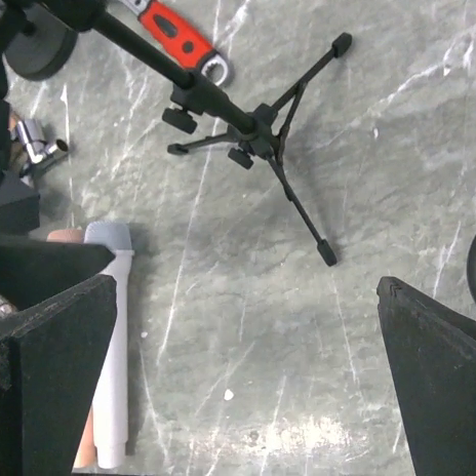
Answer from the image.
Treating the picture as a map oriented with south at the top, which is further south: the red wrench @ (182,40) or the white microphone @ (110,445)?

the red wrench

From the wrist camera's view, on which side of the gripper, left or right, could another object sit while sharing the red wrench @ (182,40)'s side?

left

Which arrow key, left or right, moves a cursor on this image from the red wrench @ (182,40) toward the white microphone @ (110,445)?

left

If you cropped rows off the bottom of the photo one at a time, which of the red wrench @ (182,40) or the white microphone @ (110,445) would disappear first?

the white microphone

